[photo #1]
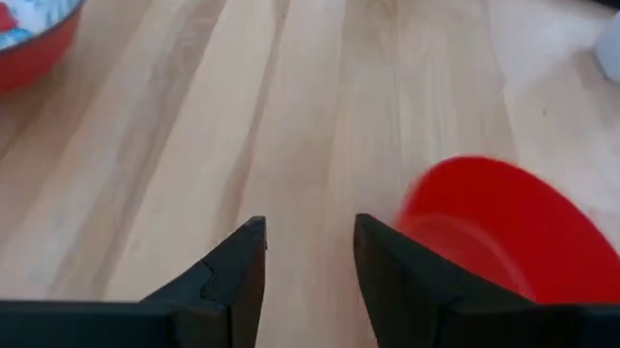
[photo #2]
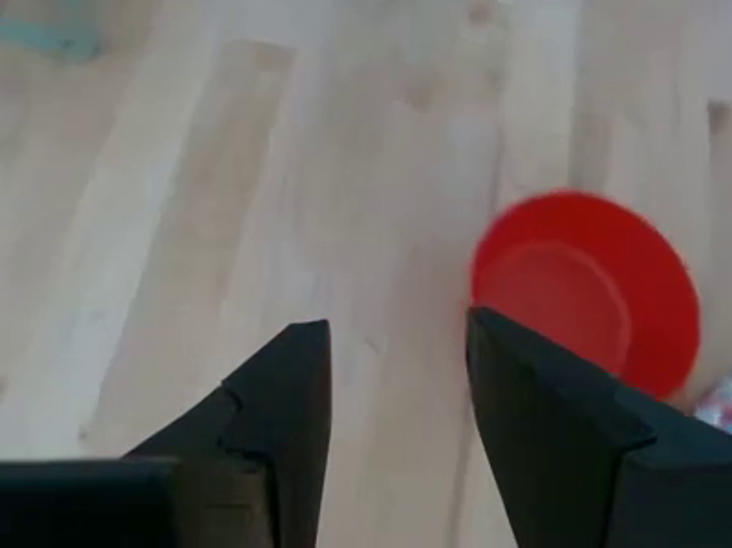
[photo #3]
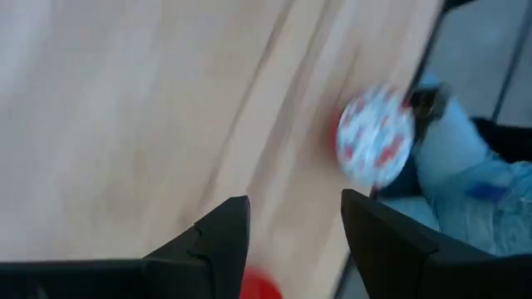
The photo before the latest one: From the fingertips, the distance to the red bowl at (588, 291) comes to 267 mm.
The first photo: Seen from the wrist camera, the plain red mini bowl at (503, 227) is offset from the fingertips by 115 mm to the right.
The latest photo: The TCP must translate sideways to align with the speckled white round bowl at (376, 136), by 129 mm to the right.
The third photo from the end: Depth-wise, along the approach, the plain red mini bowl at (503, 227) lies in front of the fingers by 75 mm.
